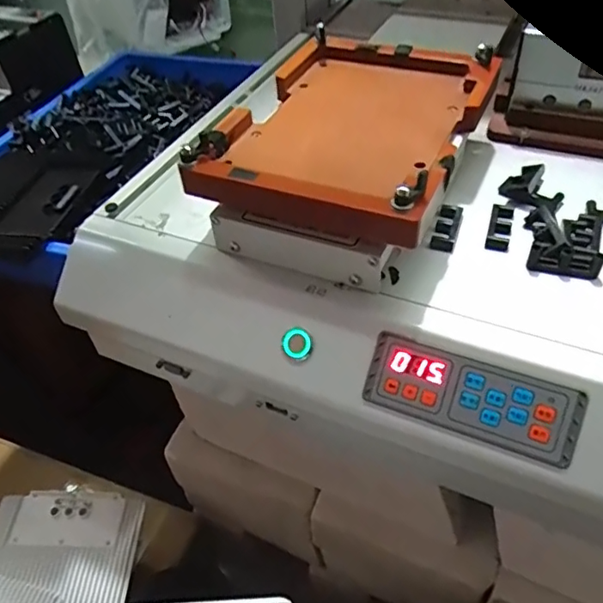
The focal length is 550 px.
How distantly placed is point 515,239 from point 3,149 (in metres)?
0.603

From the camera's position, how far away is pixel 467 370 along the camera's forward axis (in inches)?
12.25

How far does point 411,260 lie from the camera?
0.364m

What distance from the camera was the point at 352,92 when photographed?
0.422m

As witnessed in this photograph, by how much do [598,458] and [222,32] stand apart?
42.76 inches

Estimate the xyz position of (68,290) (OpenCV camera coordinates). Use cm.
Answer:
(-17.2, -0.8, 40.4)

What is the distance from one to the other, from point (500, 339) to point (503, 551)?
336 mm

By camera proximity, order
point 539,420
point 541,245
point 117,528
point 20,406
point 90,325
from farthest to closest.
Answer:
point 20,406, point 117,528, point 90,325, point 541,245, point 539,420

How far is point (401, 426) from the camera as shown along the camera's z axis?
0.324m

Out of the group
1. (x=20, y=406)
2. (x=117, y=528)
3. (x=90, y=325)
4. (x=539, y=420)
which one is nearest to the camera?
(x=539, y=420)

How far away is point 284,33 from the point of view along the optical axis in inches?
25.21

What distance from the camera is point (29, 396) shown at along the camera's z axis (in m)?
1.019

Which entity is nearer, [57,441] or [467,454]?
[467,454]

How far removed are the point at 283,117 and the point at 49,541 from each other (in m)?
0.593

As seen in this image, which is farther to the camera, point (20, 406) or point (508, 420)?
point (20, 406)

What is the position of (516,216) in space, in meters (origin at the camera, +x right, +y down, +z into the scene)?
(0.152, -0.060, 0.386)

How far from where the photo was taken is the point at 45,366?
1016 millimetres

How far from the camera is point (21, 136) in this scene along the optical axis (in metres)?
0.670

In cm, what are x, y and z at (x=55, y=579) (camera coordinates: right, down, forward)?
(-28.5, 32.2, 63.4)

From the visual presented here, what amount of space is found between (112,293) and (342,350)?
0.570 feet

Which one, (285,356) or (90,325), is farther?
(90,325)

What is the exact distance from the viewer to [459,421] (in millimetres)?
310

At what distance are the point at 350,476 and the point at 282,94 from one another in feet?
1.351
